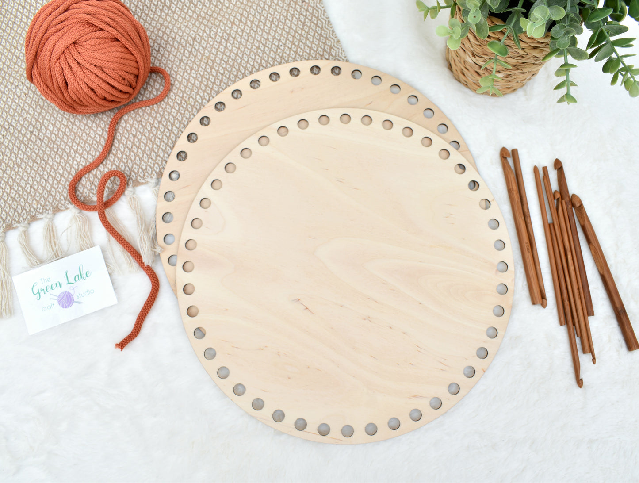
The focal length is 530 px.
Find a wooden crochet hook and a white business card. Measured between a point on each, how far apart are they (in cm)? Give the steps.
Wooden crochet hook: at (521, 228), depth ~ 49.7 cm
White business card: at (64, 290), depth ~ 49.5 cm
Gap in the image plane ~ 43.0 cm
Depth gap = 49.7 - 49.5 = 0.2 cm
Distance = sqrt(gap in the image plane**2 + depth gap**2) = sqrt(43.0**2 + 0.2**2) = 43.0 cm
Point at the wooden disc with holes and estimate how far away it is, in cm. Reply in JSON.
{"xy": [346, 274], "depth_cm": 47.2}
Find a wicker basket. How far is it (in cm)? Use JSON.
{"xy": [482, 55], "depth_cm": 45.9}
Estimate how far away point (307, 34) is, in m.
0.528
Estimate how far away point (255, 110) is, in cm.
49.8
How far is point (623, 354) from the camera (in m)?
0.497
